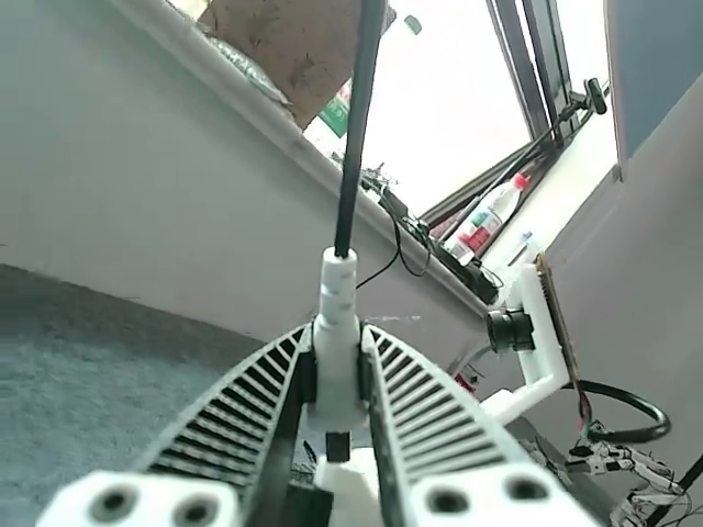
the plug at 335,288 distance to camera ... 12.3 centimeters.
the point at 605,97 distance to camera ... 111.3 centimeters.
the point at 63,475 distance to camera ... 30.1 centimeters.
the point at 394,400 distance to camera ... 9.9 centimeters.
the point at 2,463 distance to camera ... 28.0 centimeters.
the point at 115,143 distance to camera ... 45.0 centimeters.
